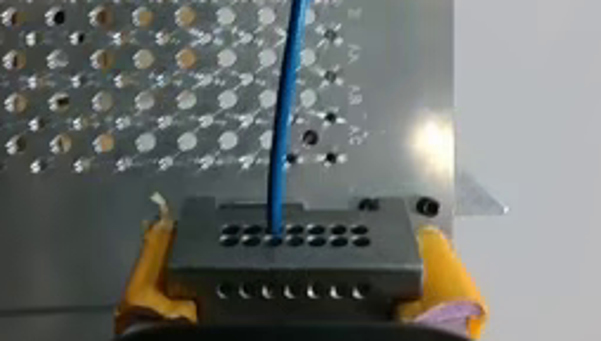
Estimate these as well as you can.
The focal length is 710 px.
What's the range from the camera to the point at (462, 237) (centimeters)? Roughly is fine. ~38 centimetres
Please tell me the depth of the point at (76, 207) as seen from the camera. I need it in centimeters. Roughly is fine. ~34 centimetres
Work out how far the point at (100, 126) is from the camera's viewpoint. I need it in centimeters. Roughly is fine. ~34 centimetres
